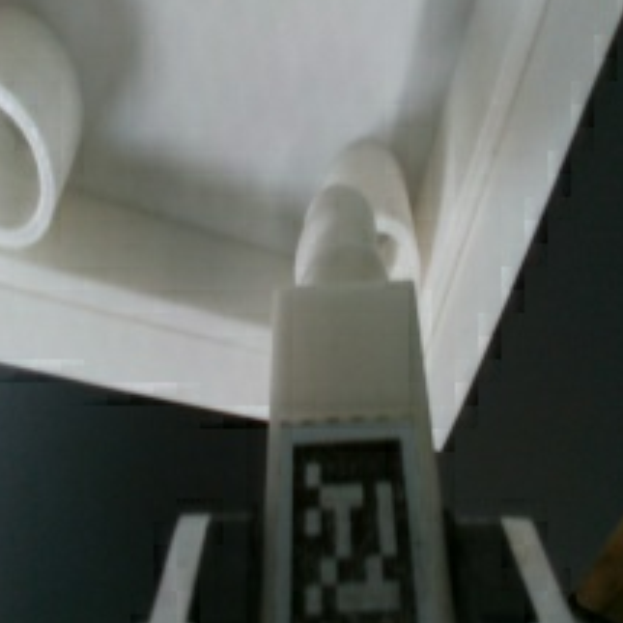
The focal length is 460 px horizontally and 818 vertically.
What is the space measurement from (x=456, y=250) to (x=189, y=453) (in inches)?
5.57

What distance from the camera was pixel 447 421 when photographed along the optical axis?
0.18 metres

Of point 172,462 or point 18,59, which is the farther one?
point 172,462

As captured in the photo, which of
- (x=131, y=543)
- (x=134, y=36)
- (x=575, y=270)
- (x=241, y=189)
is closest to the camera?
(x=134, y=36)

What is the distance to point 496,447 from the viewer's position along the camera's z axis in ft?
0.76

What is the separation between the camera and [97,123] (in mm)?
156

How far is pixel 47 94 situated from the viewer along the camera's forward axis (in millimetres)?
135

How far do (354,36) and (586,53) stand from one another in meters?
0.07

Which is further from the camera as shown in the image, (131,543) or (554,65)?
(131,543)

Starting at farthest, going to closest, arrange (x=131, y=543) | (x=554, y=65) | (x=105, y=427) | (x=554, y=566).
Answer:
1. (x=554, y=566)
2. (x=131, y=543)
3. (x=105, y=427)
4. (x=554, y=65)

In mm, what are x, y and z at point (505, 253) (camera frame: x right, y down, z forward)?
(63, -11, 148)

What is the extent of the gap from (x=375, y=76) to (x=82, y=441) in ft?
0.54

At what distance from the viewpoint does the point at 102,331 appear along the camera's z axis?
15.8 cm

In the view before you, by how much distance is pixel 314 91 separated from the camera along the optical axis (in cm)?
15.4

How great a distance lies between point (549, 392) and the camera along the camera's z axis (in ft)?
0.72

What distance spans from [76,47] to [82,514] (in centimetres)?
14.9

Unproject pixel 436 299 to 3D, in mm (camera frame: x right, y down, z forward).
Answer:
(43, -2, 156)

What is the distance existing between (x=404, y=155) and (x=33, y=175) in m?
0.12

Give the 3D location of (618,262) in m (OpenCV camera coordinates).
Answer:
(0.128, -0.012, 0.189)

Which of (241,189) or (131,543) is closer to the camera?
(241,189)

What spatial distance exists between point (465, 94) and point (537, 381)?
4.28 inches

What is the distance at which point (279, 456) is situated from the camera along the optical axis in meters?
0.07

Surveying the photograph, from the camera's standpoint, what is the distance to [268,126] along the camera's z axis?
0.518ft
